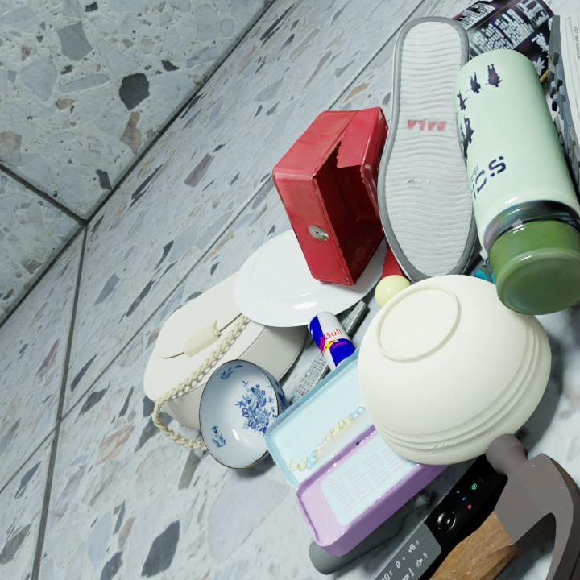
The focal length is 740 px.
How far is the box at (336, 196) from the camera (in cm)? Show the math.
Opposite edges: (331, 110), (325, 282)
Real span across the view ≈ 18.4 cm
Span in the image = √((331 − 325)² + (282 − 110)²) = 172 px
Distance from the camera = focal length × real span ÷ span in the image = 740 × 18.4 ÷ 172 = 79.2 cm
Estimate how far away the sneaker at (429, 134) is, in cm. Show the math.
Opposite edges: (419, 18), (429, 278)
Real span across the view ≈ 26.5 cm
Span in the image = √((429 − 419)² + (278 − 18)²) = 260 px
Distance from the camera = focal length × real span ÷ span in the image = 740 × 26.5 ÷ 260 = 75.4 cm
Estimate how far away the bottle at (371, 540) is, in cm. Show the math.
Opposite edges: (309, 558), (431, 501)
Real span across the view ≈ 10.5 cm
Span in the image = √((431 − 309)² + (558 − 501)²) = 135 px
Distance from the camera = focal length × real span ÷ span in the image = 740 × 10.5 ÷ 135 = 57.6 cm
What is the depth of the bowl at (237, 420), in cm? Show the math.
Opposite edges: (241, 359), (241, 468)
Real span across the view ≈ 11.7 cm
Span in the image = 468 − 359 = 109 px
Distance from the camera = focal length × real span ÷ span in the image = 740 × 11.7 ÷ 109 = 79.4 cm
